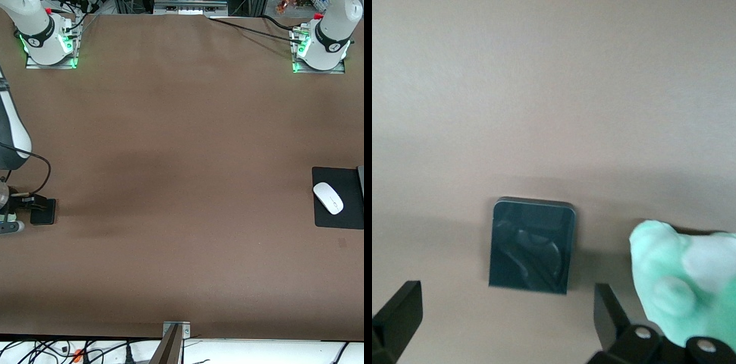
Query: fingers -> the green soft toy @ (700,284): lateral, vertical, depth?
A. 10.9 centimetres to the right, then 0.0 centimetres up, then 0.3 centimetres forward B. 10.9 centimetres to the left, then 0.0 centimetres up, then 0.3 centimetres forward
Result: A. 10.9 centimetres to the right, then 0.0 centimetres up, then 0.3 centimetres forward
